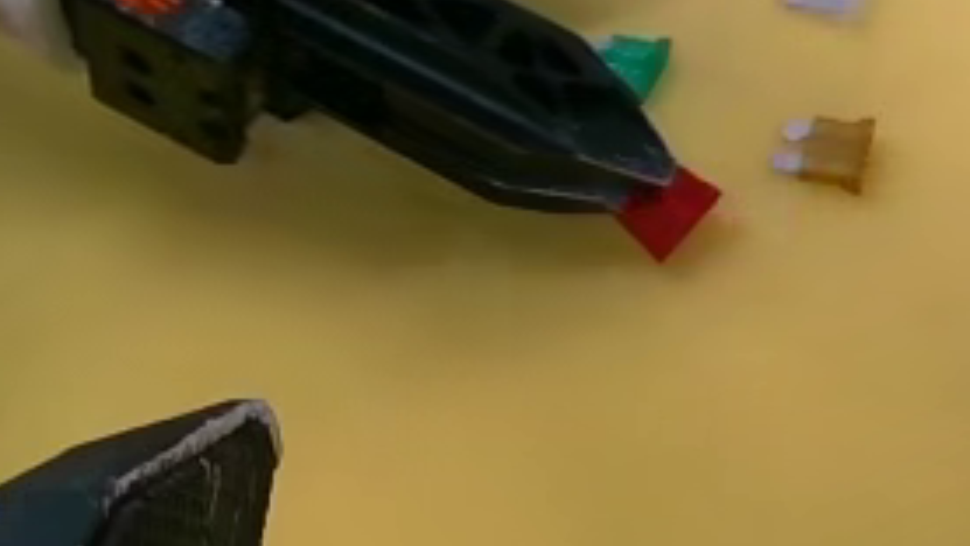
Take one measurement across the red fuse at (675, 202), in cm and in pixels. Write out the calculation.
True size ≈ 1.6 cm
Edge pixels: (637, 241), (699, 179)
Apparent size = √((699 - 637)² + (241 - 179)²) = 88 px
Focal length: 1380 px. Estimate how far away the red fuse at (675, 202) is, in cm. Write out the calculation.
Depth = focal length × true size / apparent size = 1380 × 1.6 / 88 = 25.1 cm
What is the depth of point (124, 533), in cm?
7.3
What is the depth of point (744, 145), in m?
0.272
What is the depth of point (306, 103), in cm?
24.6
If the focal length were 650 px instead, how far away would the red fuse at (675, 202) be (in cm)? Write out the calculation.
Depth = focal length × true size / apparent size = 650 × 1.6 / 88 = 11.8 cm
